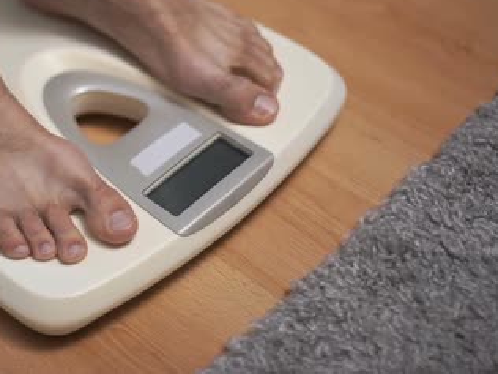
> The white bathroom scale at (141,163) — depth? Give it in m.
1.020 m.
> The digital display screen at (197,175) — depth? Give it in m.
1.018 m.
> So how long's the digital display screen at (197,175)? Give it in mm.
73 mm.
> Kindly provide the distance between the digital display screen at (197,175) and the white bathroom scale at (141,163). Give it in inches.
1.7 in.
